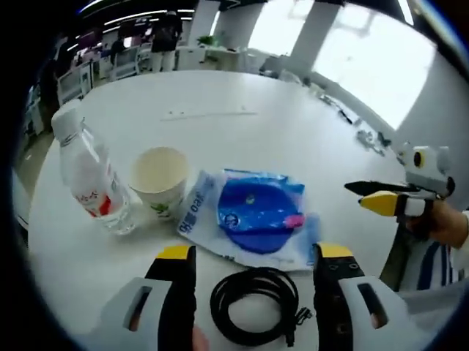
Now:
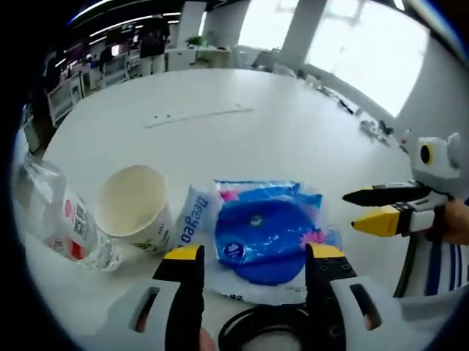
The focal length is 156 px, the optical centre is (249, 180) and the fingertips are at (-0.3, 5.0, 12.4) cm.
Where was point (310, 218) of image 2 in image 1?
[293, 203]
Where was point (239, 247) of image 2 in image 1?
[236, 218]
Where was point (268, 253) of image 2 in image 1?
[258, 226]
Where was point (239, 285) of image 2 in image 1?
[233, 249]
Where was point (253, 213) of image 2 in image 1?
[249, 192]
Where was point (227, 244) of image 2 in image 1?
[227, 214]
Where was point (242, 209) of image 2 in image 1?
[241, 188]
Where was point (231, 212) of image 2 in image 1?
[232, 189]
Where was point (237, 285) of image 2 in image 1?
[231, 249]
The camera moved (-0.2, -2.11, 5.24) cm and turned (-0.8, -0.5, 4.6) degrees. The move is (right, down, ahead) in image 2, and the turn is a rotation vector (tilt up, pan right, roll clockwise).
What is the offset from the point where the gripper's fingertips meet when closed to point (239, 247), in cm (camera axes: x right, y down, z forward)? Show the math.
Same point in image 1: (236, 218)
Lens distortion: too large to triangulate
Depth ≈ 15.2 cm
Right of the camera ≈ -1.0 cm
Down from the camera ≈ 7.0 cm
Offset = (right, down, depth) - fingertips = (-1.0, 7.0, 15.2) - (-0.3, 5.0, 12.4) = (-0.7, 2.0, 2.8) cm
Between the fingers? no
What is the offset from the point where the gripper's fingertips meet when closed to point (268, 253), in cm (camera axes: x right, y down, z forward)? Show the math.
Same point in image 1: (258, 226)
Lens distortion: too large to triangulate
Depth ≈ 15.4 cm
Right of the camera ≈ 2.1 cm
Down from the camera ≈ 7.9 cm
Offset = (right, down, depth) - fingertips = (2.1, 7.9, 15.4) - (-0.3, 5.0, 12.4) = (2.4, 2.9, 3.0) cm
Between the fingers? no
